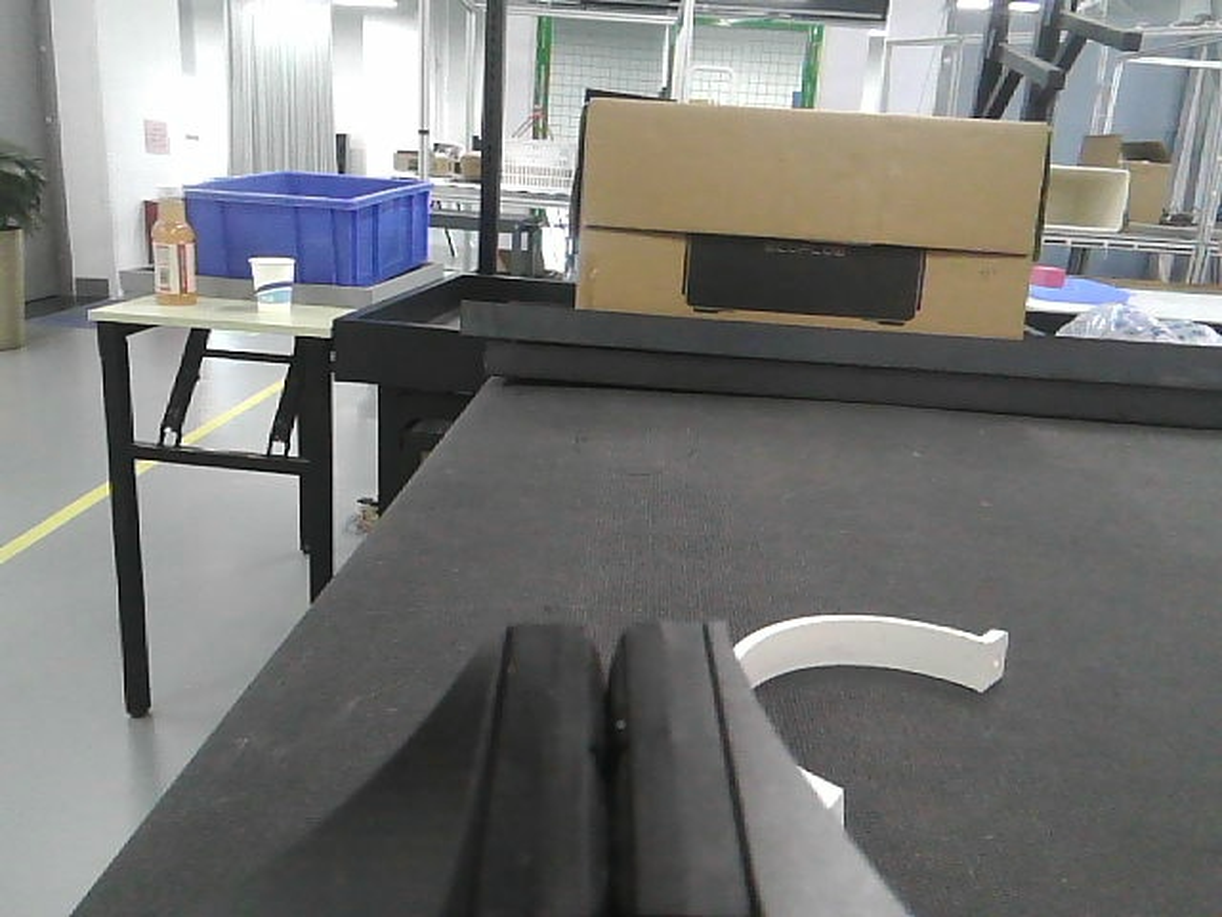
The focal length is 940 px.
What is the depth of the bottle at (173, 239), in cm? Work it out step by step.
Real size ≈ 18.3 cm
Opposite edges: (173, 188), (173, 304)
Size in the image = 304 − 188 = 116 px
Depth = focal length × real size ÷ size in the image = 940 × 18.3 ÷ 116 = 148.3 cm
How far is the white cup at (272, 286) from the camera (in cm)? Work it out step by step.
Real size ≈ 8.3 cm
Opposite edges: (272, 256), (272, 310)
Size in the image = 310 − 256 = 54 px
Depth = focal length × real size ÷ size in the image = 940 × 8.3 ÷ 54 = 144.5 cm
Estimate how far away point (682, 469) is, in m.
0.742
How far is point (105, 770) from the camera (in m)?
1.477
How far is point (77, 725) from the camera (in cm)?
158.9
